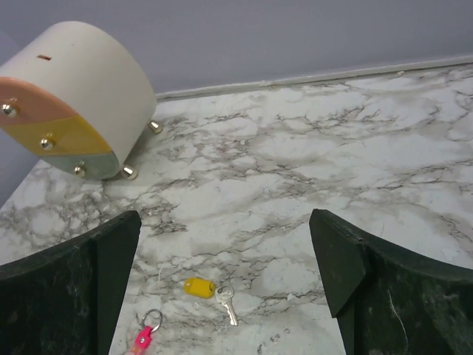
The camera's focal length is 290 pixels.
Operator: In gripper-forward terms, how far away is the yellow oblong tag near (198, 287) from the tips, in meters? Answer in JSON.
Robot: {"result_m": 0.054}
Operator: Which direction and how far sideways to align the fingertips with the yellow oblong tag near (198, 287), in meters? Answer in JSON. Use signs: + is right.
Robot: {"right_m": -0.045}
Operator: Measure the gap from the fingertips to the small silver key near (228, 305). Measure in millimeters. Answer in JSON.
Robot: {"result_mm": 252}
